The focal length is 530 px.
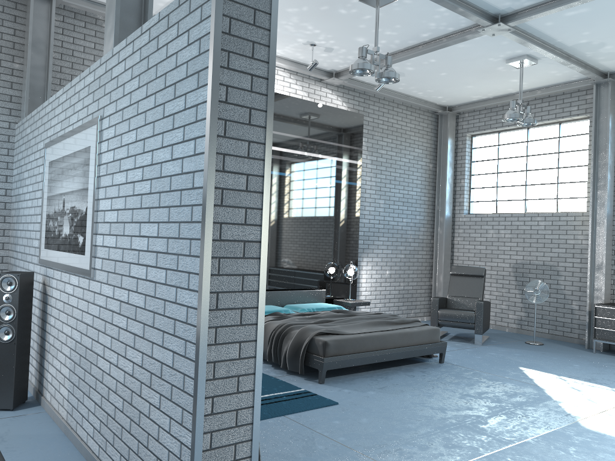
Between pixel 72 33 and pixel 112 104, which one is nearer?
pixel 112 104

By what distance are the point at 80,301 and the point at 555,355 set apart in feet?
20.1

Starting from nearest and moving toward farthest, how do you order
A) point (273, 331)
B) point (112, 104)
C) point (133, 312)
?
1. point (133, 312)
2. point (112, 104)
3. point (273, 331)

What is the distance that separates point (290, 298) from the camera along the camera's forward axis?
7.66 meters

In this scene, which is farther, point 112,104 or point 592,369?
point 592,369

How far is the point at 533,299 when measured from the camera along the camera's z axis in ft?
28.5

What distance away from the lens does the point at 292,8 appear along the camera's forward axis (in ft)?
19.7

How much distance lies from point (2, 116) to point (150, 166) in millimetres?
3974

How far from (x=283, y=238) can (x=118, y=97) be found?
4794 millimetres

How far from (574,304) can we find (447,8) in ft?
16.6

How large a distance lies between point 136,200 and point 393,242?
705cm

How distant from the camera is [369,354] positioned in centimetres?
554

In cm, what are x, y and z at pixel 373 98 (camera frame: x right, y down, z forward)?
(113, -225, 906)

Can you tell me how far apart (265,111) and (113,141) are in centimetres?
125

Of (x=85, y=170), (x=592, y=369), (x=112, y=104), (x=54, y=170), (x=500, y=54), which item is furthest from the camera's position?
(x=500, y=54)

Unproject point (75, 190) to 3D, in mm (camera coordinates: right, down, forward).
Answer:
(-1594, -275, 3667)

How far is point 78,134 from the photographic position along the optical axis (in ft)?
12.1

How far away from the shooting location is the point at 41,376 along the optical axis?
14.1 ft

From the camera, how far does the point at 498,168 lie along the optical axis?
952 centimetres

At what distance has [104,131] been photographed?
3.27 m

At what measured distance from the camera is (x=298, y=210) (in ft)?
26.0

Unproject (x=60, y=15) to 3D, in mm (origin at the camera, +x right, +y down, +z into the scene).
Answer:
(-2783, -2425, 5998)
